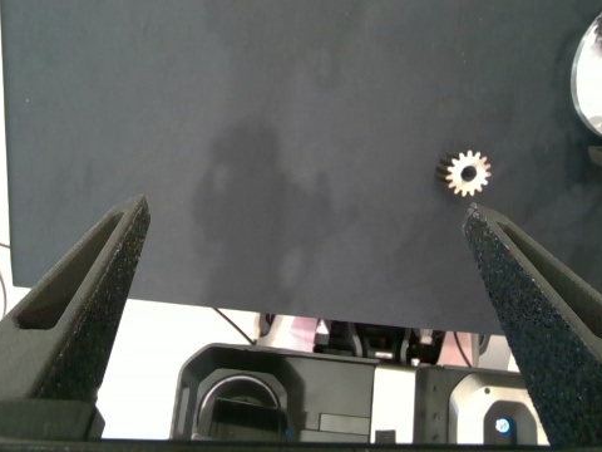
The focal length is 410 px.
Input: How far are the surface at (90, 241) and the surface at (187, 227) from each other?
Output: 31 centimeters.
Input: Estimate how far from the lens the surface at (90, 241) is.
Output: 10 centimeters.
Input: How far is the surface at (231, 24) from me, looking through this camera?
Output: 36 centimeters.
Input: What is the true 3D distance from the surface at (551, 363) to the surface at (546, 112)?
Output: 39 centimeters.
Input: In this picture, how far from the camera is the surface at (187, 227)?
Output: 40 centimeters.
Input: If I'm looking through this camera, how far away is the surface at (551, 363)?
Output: 9 centimeters.
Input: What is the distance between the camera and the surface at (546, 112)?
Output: 41 centimeters.
